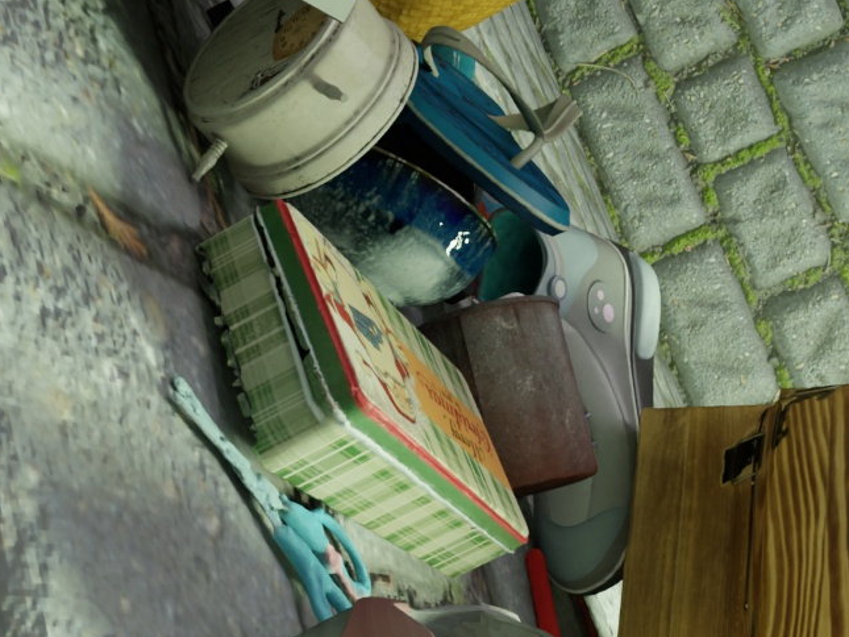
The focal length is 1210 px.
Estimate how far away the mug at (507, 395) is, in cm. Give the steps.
Opposite edges: (483, 302), (534, 494)
True size parallel to the image plane ≈ 11.8 cm
Size in pixels = sqrt((534 - 483)^2 + (494 - 302)^2) = 199 px
Distance from the camera = focal length * true size / size in pixels = 1210 * 11.8 / 199 = 71.7 cm
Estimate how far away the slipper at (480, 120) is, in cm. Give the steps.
Opposite edges: (405, 111), (570, 211)
True size parallel to the image plane ≈ 11.6 cm
Size in pixels = sqrt((570 - 405)^2 + (211 - 111)^2) = 193 px
Distance from the camera = focal length * true size / size in pixels = 1210 * 11.6 / 193 = 72.7 cm
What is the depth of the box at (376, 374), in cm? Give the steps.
Opposite edges: (203, 243), (512, 553)
True size parallel to the image plane ≈ 20.0 cm
Size in pixels = sqrt((512 - 203)^2 + (553 - 243)^2) = 438 px
Distance from the camera = focal length * true size / size in pixels = 1210 * 20.0 / 438 = 55.3 cm
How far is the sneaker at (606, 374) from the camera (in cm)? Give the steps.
Opposite edges: (589, 231), (557, 585)
True size parallel to the image plane ≈ 23.9 cm
Size in pixels = sqrt((589 - 557)^2 + (585 - 231)^2) = 355 px
Distance from the camera = focal length * true size / size in pixels = 1210 * 23.9 / 355 = 81.5 cm
